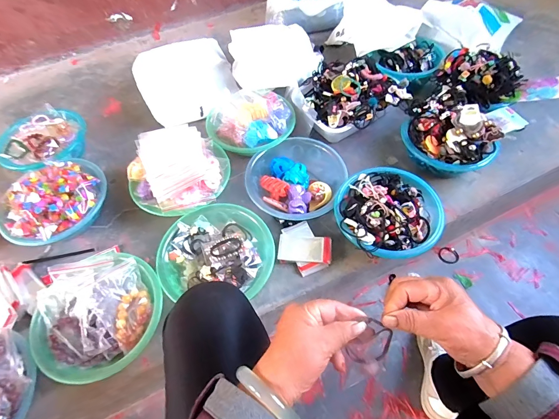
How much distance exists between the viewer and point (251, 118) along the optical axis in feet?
2.714

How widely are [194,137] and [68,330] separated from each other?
1.579 ft

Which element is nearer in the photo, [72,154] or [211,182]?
[211,182]

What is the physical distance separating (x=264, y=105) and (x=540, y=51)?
1002 millimetres

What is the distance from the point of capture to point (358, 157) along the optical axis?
892mm

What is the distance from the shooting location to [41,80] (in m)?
1.142

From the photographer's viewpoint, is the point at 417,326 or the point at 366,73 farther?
the point at 366,73

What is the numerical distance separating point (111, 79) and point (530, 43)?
4.846 feet

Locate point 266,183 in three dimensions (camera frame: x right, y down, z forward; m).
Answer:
(-0.033, -0.064, 0.800)

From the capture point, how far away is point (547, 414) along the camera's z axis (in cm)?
27.2

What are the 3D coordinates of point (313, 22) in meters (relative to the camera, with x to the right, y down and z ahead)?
(0.124, -0.689, 1.180)

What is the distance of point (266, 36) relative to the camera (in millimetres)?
1036

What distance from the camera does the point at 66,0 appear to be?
1.085 metres

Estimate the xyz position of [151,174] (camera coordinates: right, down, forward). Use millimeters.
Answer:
(-278, -76, 693)

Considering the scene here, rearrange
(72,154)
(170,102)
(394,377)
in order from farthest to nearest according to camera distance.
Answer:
(170,102), (72,154), (394,377)

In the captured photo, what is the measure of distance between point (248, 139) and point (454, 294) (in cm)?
62.2

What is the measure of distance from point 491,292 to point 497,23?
83.6 centimetres

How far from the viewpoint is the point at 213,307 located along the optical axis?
0.451 metres

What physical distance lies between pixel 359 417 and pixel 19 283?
0.801 metres

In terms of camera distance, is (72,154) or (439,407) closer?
(439,407)

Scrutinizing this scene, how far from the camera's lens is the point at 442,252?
3.015ft

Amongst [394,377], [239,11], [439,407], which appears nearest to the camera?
[439,407]

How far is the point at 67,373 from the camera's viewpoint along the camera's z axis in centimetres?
56.5
